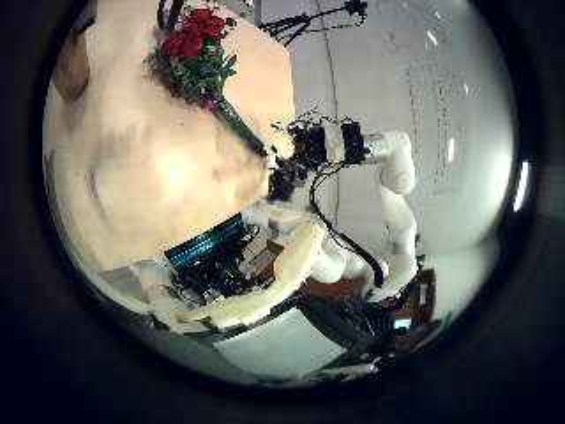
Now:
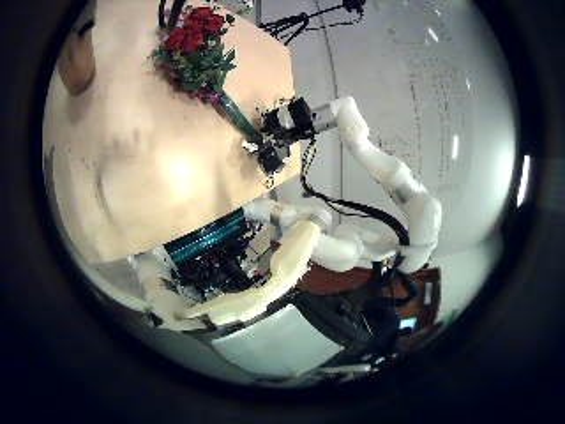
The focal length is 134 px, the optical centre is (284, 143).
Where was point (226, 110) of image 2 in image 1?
[225, 115]
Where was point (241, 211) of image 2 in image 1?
[239, 216]
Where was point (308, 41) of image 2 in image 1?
[308, 42]
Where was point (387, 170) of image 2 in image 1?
moved
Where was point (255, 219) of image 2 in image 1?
[253, 224]
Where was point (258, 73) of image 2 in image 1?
[258, 76]
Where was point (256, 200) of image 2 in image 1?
[255, 205]
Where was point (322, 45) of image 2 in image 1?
[322, 46]
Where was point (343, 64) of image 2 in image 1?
[343, 67]
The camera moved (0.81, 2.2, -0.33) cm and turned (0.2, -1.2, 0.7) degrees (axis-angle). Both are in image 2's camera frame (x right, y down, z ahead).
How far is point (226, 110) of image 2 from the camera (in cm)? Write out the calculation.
Same point in image 1: (225, 115)
Lens distortion: small
Without the rotation = (225, 115) rotated by (-0.2, 1.2, -0.7) degrees = (228, 116)
Disparity in y = 116 - 110 = 6 px, too small to triangulate
Depth ≈ 35.8 cm
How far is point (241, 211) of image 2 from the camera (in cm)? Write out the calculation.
Same point in image 1: (239, 216)
Lens distortion: too large to triangulate
Depth ≈ 47.1 cm
